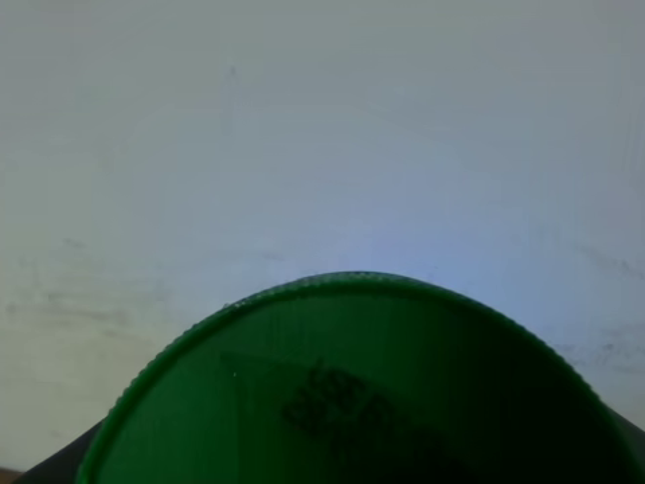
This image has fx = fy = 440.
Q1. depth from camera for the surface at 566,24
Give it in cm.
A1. 12.7

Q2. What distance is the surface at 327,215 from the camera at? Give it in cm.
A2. 17.4

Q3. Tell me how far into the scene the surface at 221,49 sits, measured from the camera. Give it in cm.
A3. 16.1

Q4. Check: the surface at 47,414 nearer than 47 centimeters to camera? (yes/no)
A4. yes

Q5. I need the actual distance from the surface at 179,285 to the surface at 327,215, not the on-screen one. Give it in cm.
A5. 8.5

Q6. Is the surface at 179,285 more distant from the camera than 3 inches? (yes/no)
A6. yes

